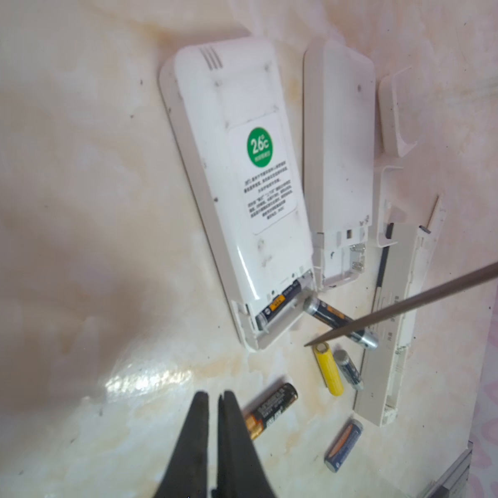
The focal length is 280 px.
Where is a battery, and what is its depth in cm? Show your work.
Location: (346, 440)
Edges: (328, 467), (358, 421)
Apparent size = √((358 − 328)² + (467 − 421)²) = 55 px
True size ≈ 4.2 cm
Distance = focal length × true size / apparent size = 280 × 4.2 / 55 = 21.4 cm
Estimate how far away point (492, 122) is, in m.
0.40
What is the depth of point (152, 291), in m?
0.11
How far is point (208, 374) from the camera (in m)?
0.14
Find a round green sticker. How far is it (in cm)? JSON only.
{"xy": [260, 144], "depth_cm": 11.6}
